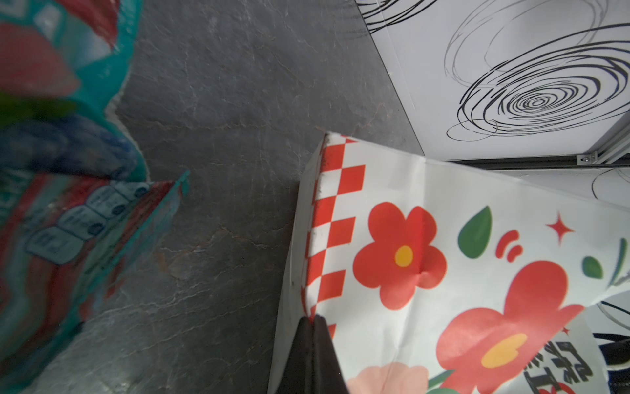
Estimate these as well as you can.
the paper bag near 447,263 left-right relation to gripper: right
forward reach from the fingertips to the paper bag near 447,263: 1.9 centimeters
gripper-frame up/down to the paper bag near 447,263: up: 1.5 centimeters
